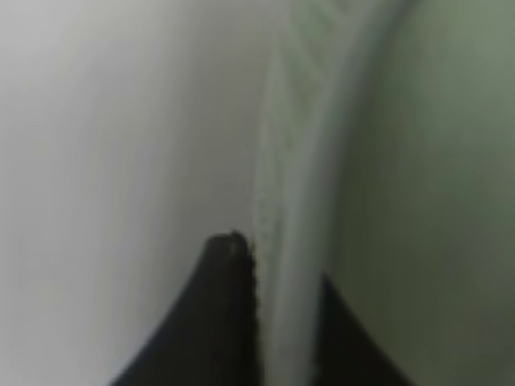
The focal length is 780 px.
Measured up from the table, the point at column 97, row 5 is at 0 millimetres.
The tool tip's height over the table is 101 millimetres.
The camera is 213 millimetres above the table.
